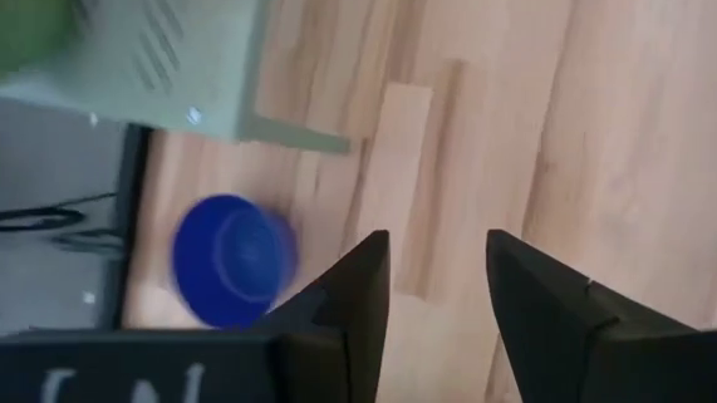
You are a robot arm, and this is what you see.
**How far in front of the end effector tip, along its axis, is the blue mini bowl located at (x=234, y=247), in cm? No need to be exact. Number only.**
25

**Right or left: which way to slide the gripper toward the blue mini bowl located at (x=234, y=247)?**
left

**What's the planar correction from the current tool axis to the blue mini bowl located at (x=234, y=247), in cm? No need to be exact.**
left: 18, then down: 14

